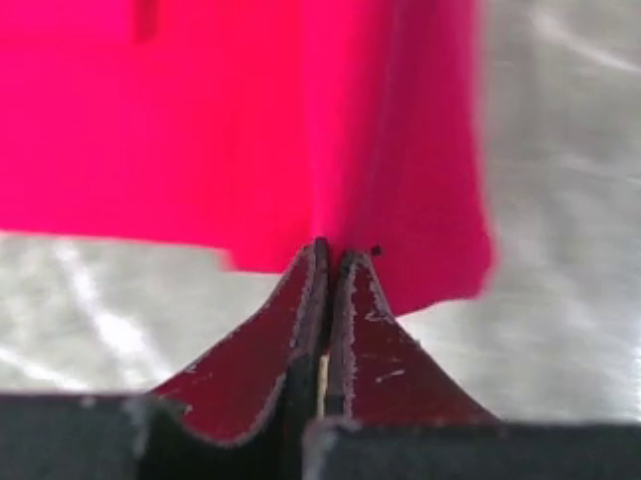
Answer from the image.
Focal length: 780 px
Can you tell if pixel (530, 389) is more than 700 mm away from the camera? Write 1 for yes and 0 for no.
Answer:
0
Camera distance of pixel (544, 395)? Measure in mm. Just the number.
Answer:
268
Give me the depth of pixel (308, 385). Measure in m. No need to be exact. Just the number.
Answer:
0.09
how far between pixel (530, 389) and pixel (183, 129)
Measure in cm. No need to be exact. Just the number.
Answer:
15
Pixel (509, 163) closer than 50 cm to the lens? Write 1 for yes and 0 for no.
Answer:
1
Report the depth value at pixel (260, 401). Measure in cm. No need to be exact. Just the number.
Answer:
8
